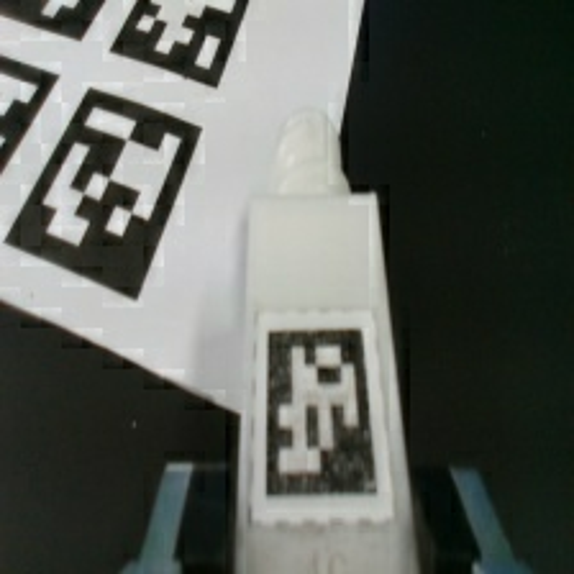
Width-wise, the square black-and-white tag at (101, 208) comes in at 1.8 in.
